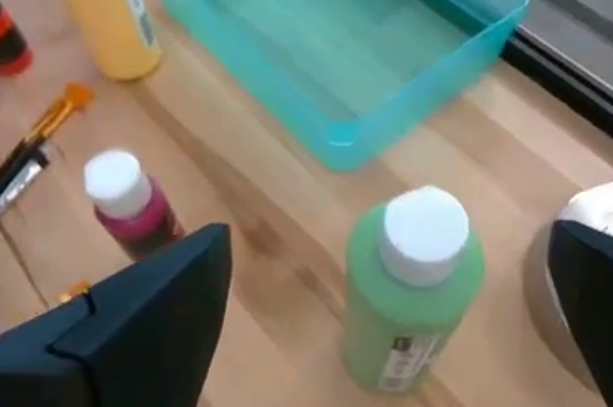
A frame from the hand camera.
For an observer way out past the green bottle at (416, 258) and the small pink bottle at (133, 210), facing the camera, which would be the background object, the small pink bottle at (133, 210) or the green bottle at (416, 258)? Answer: the green bottle
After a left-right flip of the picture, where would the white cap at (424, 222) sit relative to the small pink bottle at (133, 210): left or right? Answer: left
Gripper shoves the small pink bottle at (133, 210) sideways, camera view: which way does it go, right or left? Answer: left
